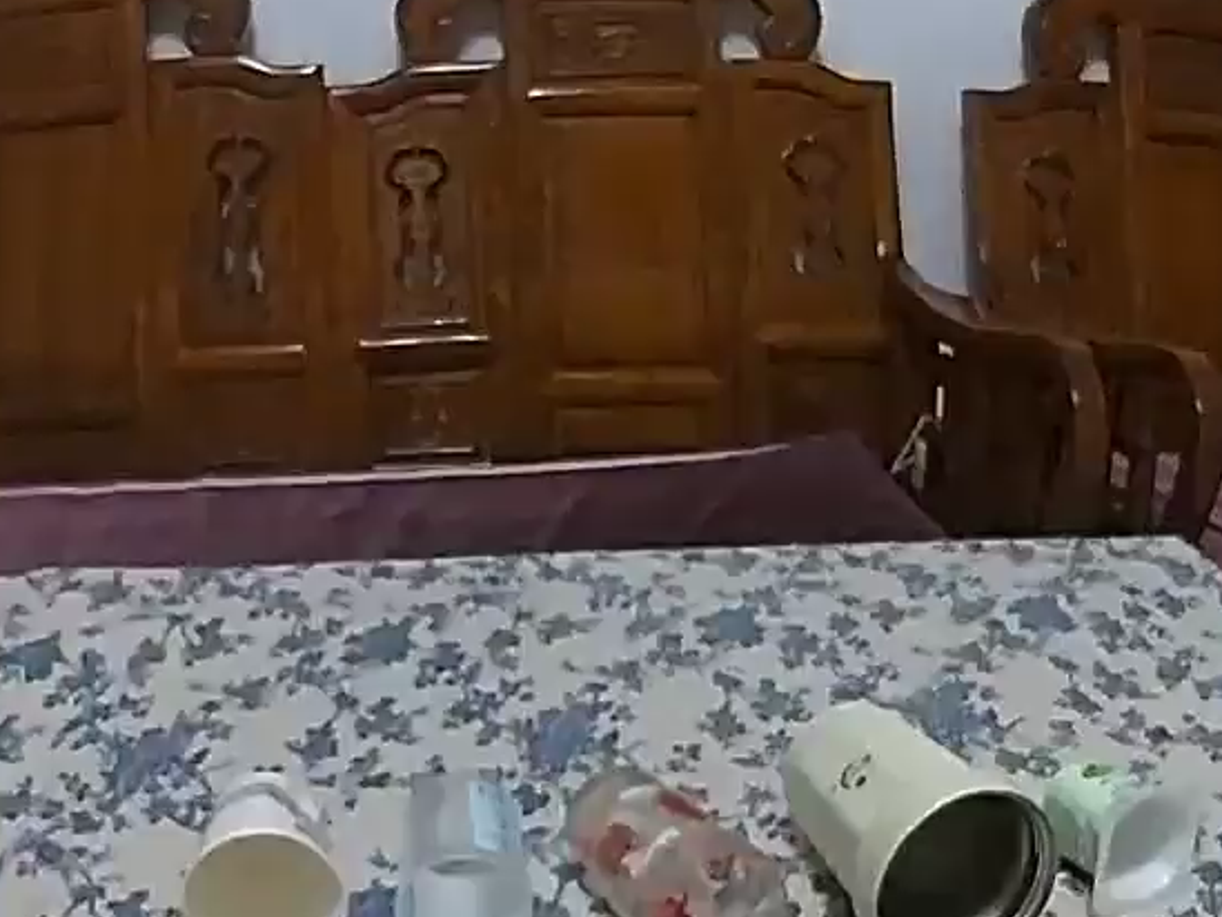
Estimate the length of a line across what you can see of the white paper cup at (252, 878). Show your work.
True size ≈ 6.9 cm
Edges: (182, 903), (332, 851)
Size in the image = √((332 - 182)² + (903 - 851)²) = 159 px
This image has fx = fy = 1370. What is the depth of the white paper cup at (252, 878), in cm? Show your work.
Depth = focal length × true size / size in the image = 1370 × 6.9 / 159 = 59.5 cm
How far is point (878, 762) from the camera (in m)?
0.584
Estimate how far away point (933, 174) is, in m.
1.647
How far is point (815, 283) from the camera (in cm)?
161.9
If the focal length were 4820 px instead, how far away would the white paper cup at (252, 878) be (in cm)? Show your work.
Depth = focal length × true size / size in the image = 4820 × 6.9 / 159 = 209.2 cm
